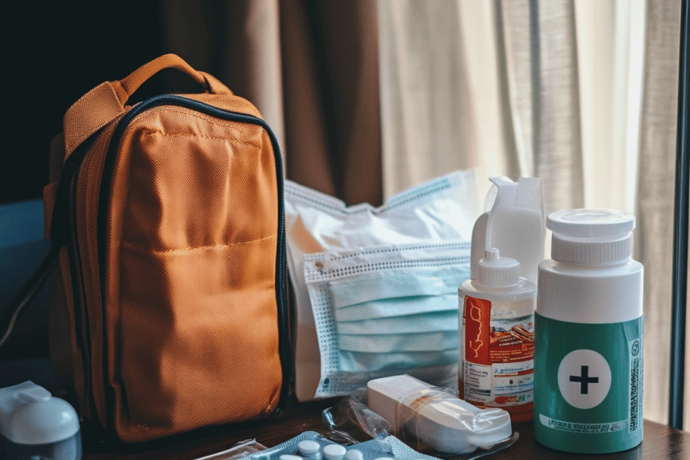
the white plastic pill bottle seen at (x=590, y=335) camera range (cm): 57
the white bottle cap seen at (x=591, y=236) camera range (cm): 57
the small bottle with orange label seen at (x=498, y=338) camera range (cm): 62
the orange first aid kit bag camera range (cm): 60
